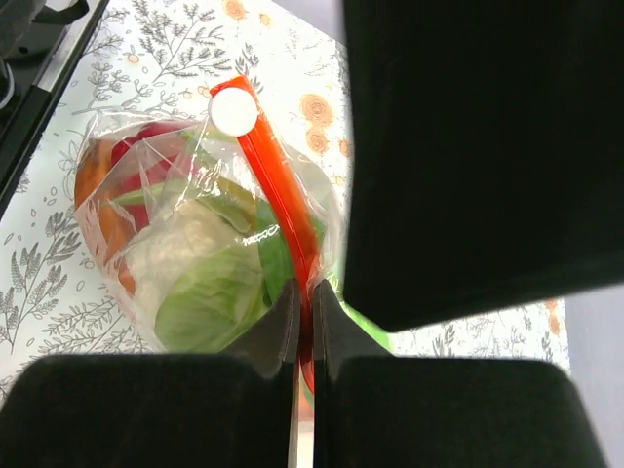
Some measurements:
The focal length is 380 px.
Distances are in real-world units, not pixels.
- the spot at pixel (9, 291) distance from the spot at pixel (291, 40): 379mm
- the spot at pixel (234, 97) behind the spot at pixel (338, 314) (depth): 23mm
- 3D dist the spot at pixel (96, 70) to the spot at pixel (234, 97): 277mm
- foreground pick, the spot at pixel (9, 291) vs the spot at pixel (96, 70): the spot at pixel (9, 291)
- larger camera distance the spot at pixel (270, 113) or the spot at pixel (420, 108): the spot at pixel (270, 113)
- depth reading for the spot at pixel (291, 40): 452mm
